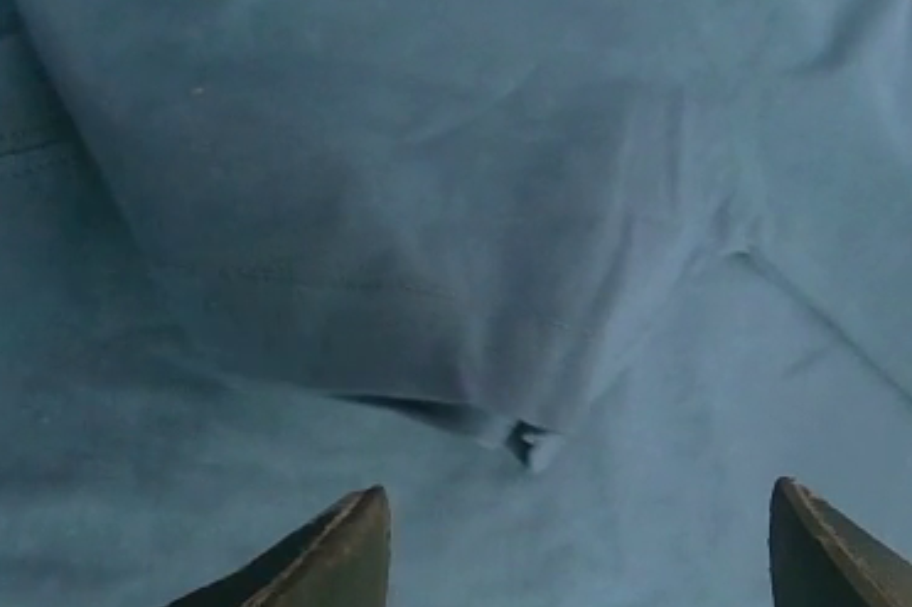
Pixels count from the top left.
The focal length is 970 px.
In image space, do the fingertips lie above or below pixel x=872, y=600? above
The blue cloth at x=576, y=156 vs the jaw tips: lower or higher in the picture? higher
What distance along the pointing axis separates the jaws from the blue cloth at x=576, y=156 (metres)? approx. 0.108 metres
